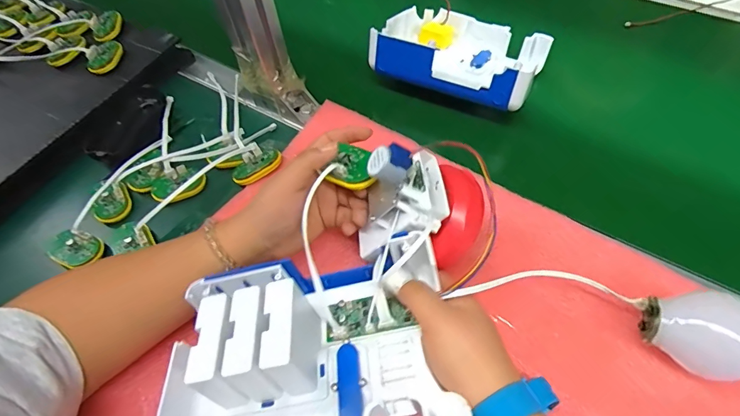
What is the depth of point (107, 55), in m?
0.520
